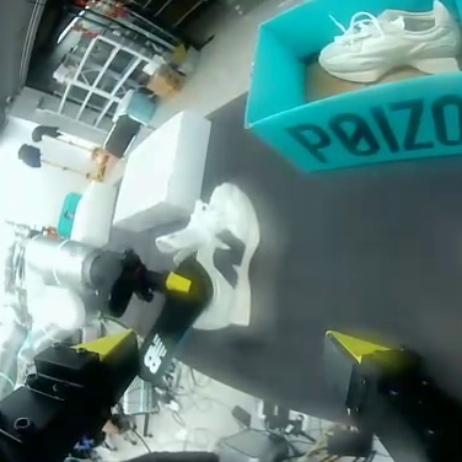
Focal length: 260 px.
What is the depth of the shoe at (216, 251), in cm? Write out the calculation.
Actual size ≈ 23.5 cm
Edge pixels: (195, 206), (249, 320)
Size in the image = √((249 - 195)² + (320 - 206)²) = 126 px
Distance = focal length × actual size / size in the image = 260 × 23.5 / 126 = 48.5 cm
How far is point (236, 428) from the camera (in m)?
1.27
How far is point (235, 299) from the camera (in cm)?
44.2
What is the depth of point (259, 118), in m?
0.36
